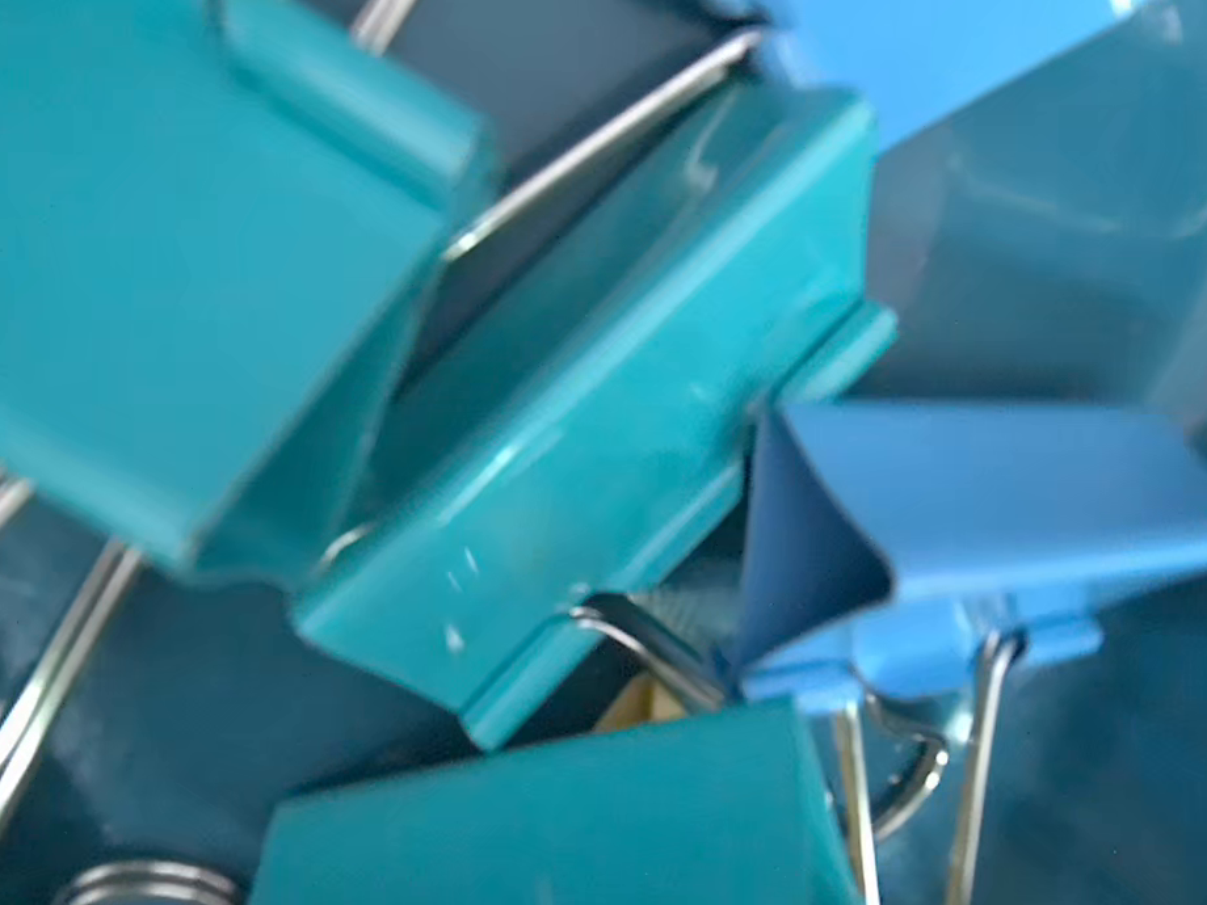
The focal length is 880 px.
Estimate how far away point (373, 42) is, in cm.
6.1
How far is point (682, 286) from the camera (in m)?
0.063
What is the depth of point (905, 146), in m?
0.079
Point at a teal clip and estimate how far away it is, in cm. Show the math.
Location: (554, 476)
Endpoints: (357, 664), (873, 141)
Size in the image = √((873 - 357)² + (664 - 141)²) = 735 px
Real size ≈ 5.3 cm
Distance = focal length × real size / size in the image = 880 × 5.3 / 735 = 6.3 cm
